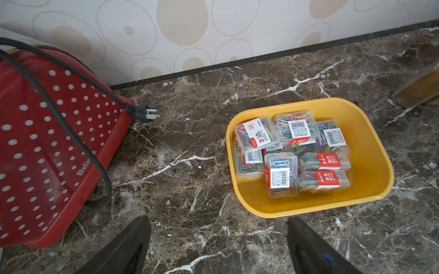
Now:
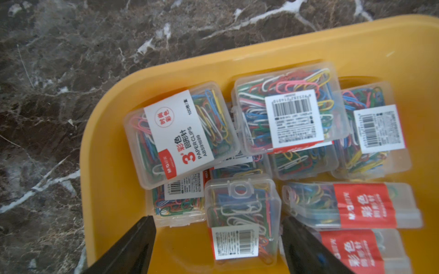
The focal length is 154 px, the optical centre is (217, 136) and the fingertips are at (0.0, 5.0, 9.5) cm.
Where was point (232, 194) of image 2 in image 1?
[277, 158]
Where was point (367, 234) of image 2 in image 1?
[332, 171]
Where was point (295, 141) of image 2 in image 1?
[300, 136]
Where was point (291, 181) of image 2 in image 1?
[300, 157]
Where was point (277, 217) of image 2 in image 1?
[296, 167]
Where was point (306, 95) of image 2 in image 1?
[302, 120]
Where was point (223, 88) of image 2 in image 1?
[271, 118]
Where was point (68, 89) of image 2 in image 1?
[189, 118]
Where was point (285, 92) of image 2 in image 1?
[295, 120]
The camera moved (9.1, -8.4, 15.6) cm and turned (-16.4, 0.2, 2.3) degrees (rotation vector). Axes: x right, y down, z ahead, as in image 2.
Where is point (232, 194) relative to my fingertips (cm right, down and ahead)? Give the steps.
Match in image 1: (277, 158)
Lens distortion: small
With the camera's turn undone = (277, 158) rotated by (16.4, -0.2, -2.3) degrees = (276, 111)
Disparity in y = 111 − 194 = -83 px
Pixels from centre = 111 − 136 = -25 px
Depth = (focal length × move down − pixels from centre × move ahead) ÷ disparity = (154 × (-8.4) − (-25) × 15.6) ÷ (-83) = (-1293.6 − (-390)) ÷ (-83) = -903.6 ÷ (-83) = 10.9 cm
Right of the camera ≈ 1.0 cm
Down from the camera ≈ 3.8 cm
Offset = (right, down, depth) − fingertips = (1.0, 3.8, 10.9) − (0.0, 5.0, 9.5) = (1.0, -1.2, 1.4) cm
If I closed now, would that point be between the fingertips? no
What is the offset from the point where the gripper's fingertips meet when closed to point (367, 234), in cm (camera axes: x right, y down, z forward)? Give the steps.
Match in image 1: (332, 171)
Lens distortion: small
With the camera's turn undone = (332, 171) rotated by (16.4, -0.2, -2.3) degrees = (329, 122)
Disparity in y = 122 − 234 = -112 px
Pixels from centre = 122 − 136 = -14 px
Depth = (focal length × move down − pixels from centre × move ahead) ÷ disparity = (154 × (-8.4) − (-14) × 15.6) ÷ (-112) = (-1293.6 − (-218.4)) ÷ (-112) = -1075.2 ÷ (-112) = 9.6 cm
Right of the camera ≈ 9.3 cm
Down from the camera ≈ 5.7 cm
Offset = (right, down, depth) − fingertips = (9.3, 5.7, 9.6) − (0.0, 5.0, 9.5) = (9.3, 0.7, 0.1) cm
If I closed now, would that point be between the fingertips? no
